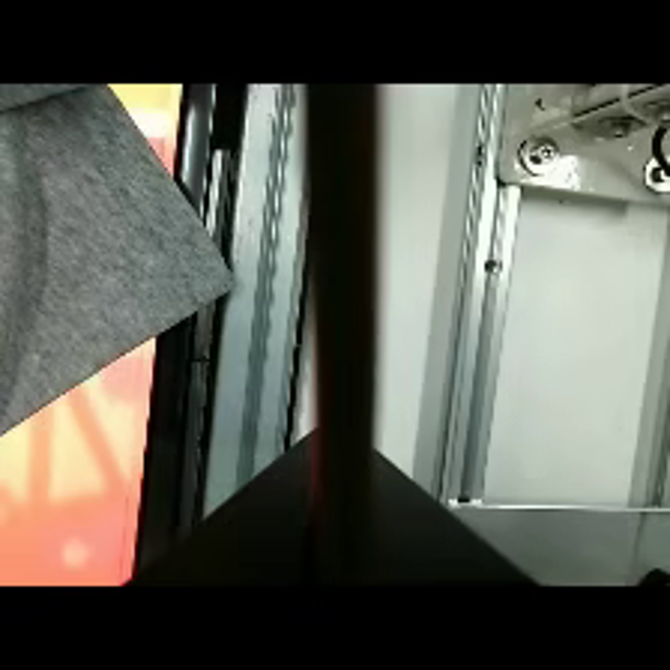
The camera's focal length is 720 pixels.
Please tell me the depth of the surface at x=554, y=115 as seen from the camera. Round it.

It's roughly 34 centimeters from the lens.

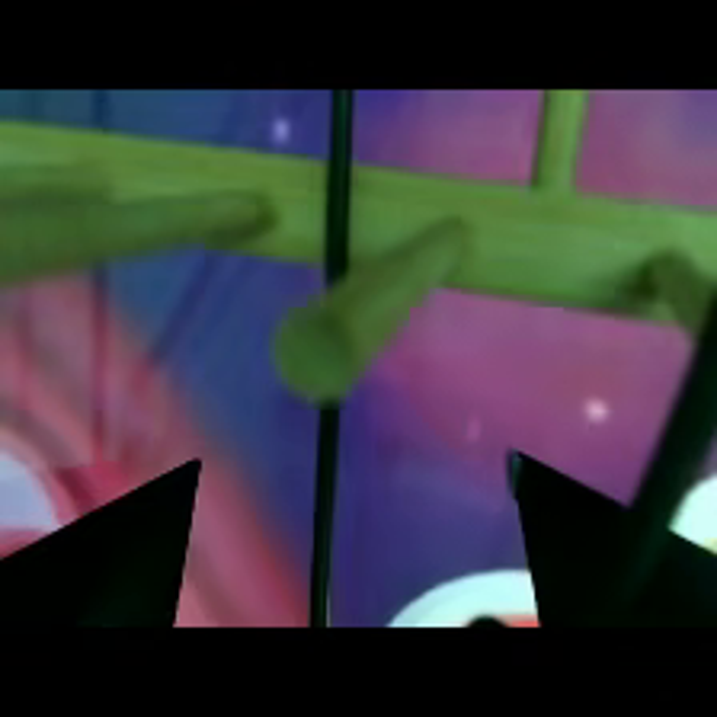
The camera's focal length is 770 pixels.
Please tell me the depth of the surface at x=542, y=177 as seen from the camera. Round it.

It's roughly 14 centimeters from the lens.

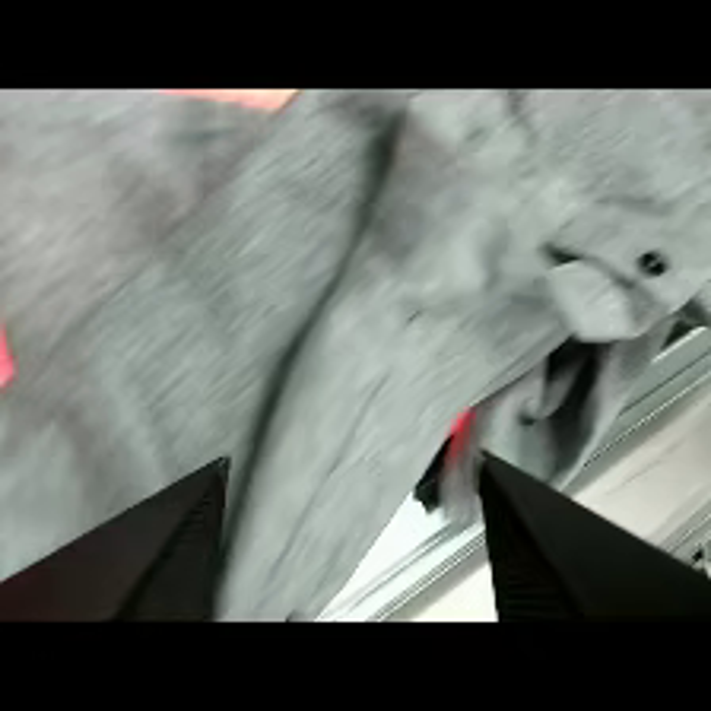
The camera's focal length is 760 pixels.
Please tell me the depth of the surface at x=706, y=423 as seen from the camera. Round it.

It's roughly 50 centimeters from the lens.

